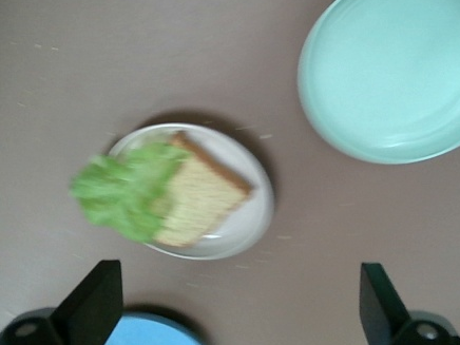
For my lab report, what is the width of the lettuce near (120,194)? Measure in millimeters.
113 millimeters
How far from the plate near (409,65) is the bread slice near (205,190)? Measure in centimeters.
26.7 centimeters
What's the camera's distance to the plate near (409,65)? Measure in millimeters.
408 millimeters
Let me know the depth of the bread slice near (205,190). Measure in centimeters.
48.3 centimeters
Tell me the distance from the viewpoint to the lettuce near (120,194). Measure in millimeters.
486 millimeters
